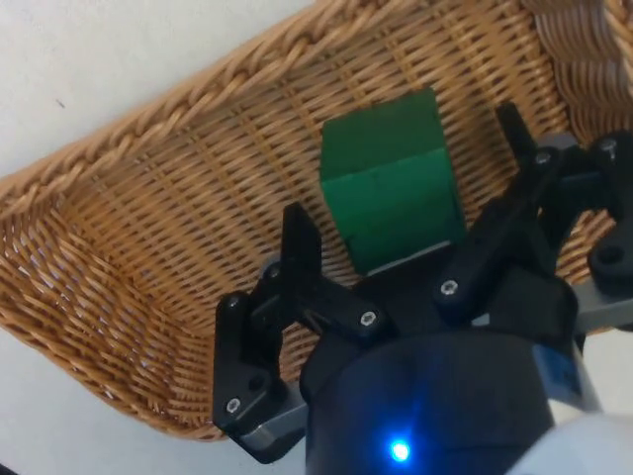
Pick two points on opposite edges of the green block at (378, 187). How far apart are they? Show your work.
Real size ≈ 4.9 cm
Endpoints: (327, 204), (450, 164)
Size in the image = √((450 − 327)² + (204 − 164)²) = 129 px
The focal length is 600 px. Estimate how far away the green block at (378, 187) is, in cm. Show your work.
Depth = focal length × real size / size in the image = 600 × 4.9 / 129 = 22.8 cm
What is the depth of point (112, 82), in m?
0.278
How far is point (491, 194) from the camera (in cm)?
29.3
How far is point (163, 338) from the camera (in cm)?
35.0
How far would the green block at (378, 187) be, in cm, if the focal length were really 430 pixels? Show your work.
Depth = focal length × real size / size in the image = 430 × 4.9 / 129 = 16.3 cm
